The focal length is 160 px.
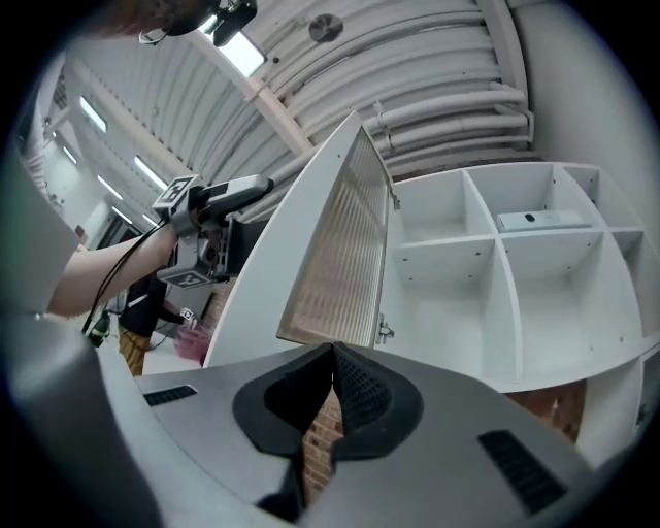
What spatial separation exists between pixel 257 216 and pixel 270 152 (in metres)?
0.897

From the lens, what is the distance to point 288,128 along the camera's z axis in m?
1.180

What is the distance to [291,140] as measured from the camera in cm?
126.2

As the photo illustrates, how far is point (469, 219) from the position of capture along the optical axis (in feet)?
1.638

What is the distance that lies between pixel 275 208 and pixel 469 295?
201.0 cm

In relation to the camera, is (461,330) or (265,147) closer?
(461,330)

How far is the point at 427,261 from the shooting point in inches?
17.32

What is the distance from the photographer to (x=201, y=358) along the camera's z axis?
3.820ft

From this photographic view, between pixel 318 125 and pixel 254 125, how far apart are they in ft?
2.568

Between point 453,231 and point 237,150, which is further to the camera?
point 237,150

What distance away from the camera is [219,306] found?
1.760 meters

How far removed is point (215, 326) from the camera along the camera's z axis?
5.147 ft

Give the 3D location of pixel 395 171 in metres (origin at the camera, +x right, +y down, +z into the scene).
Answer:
(0.530, -0.762, 1.147)

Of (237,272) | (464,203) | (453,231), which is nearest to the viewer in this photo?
(237,272)

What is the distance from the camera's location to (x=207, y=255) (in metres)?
0.169

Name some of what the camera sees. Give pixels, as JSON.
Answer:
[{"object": "door", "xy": [339, 258]}, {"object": "open shelves", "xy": [495, 269]}]

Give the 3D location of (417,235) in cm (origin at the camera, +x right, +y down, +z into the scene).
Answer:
(41.1, -13.0, 69.5)

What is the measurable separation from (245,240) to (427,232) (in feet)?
2.468
